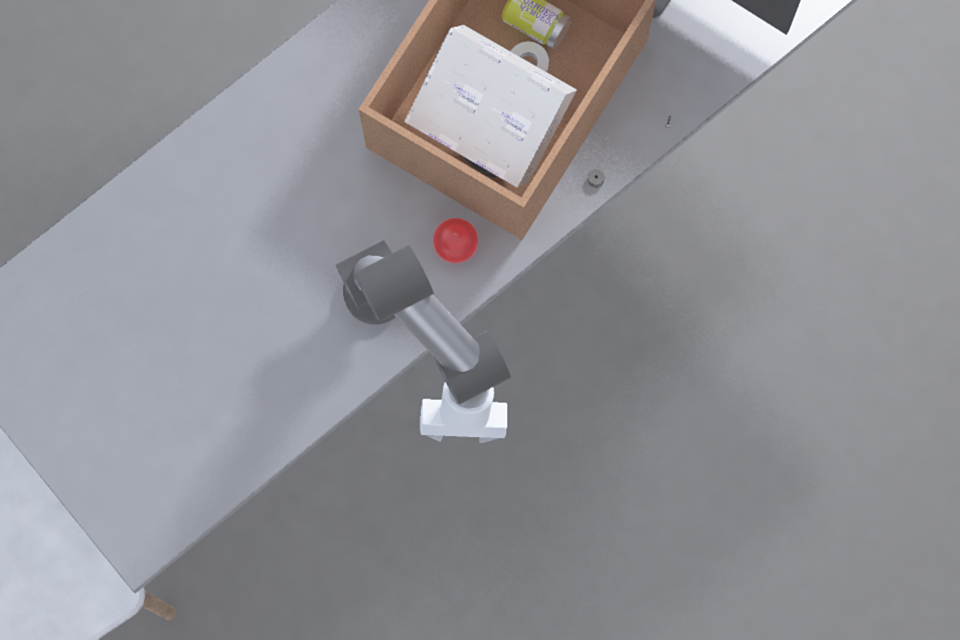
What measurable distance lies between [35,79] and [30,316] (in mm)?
1120

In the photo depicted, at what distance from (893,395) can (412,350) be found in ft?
4.183

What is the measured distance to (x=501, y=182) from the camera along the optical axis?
3806mm

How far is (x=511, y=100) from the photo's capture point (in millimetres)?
3611

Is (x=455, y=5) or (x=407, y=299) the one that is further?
(x=455, y=5)

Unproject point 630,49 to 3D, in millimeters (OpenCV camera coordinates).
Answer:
(240, -431, 3710)

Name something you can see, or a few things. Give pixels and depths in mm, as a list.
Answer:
- jar (537,20): 3796 mm

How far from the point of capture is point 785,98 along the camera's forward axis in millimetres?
4744

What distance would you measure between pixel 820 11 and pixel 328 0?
4.216 ft

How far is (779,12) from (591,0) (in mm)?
310

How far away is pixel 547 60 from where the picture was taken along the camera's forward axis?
3827mm

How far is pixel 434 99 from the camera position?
3.648 meters

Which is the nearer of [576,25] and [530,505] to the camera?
[576,25]

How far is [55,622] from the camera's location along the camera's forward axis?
4.084 m

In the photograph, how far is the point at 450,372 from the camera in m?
3.312

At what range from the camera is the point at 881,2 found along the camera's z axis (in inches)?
188.31

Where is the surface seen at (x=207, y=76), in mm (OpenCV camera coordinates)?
(-557, -498, 4760)

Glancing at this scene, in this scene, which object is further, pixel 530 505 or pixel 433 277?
pixel 530 505
